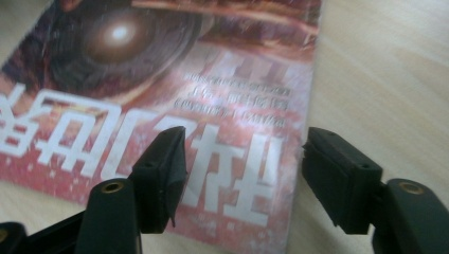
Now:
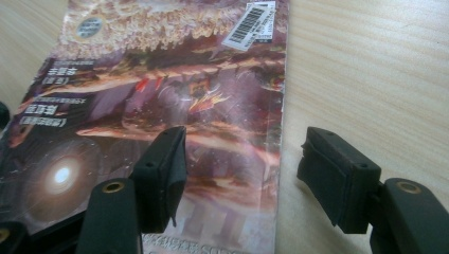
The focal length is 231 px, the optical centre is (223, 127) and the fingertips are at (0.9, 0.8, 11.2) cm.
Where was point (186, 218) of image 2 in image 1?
[237, 66]
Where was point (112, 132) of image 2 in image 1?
[167, 3]
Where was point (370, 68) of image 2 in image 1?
out of view
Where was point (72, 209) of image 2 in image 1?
[132, 57]
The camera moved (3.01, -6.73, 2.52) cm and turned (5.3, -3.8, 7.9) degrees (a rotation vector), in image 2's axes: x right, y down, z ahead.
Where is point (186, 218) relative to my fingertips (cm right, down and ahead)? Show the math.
Match in image 1: (237, 66)
Lens distortion: small
Corrected for the turn = (237, 66) rotated by (-5.3, 3.8, -7.9) degrees = (245, 86)
Parallax in y = 86 − 218 = -132 px
Pixels from centre = 86 − 127 = -41 px
Depth = (focal length × move down − pixels from centre × move ahead) / parallax = (231 × (-6.73) − (-41) × 2.52) / (-132) = (-1554.63 − (-103.32)) / (-132) = -1451.31 / (-132) = 11.0 cm
Right of the camera = (x − centre x) × depth / focal length = (186 − 223) × 11.0 / 231 = -1.8 cm
Down from the camera = (y − centre y) × depth / focal length = (218 − 127) × 11.0 / 231 = 4.3 cm
From the fingertips = (right, down, depth) − fingertips = (-1.8, 4.3, 11.0) − (0.9, 0.8, 11.2) = (-2.7, 3.5, -0.2) cm
Between the fingers? no
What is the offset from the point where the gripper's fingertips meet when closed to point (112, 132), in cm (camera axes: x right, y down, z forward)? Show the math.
Match in image 1: (167, 3)
Lens distortion: small
Corrected for the turn = (167, 3) rotated by (-5.3, 3.8, -7.9) degrees = (171, 38)
Parallax in y = 38 − 132 = -94 px
Pixels from centre = 38 − 127 = -89 px
Depth = (focal length × move down − pixels from centre × move ahead) / parallax = (231 × (-6.73) − (-89) × 2.52) / (-94) = (-1554.63 − (-224.28)) / (-94) = -1330.35 / (-94) = 14.2 cm
Right of the camera = (x − centre x) × depth / focal length = (112 − 223) × 14.2 / 231 = -6.8 cm
Down from the camera = (y − centre y) × depth / focal length = (132 − 127) × 14.2 / 231 = 0.3 cm
From the fingertips = (right, down, depth) − fingertips = (-6.8, 0.3, 14.2) − (0.9, 0.8, 11.2) = (-7.7, -0.5, 3.0) cm
Between the fingers? no
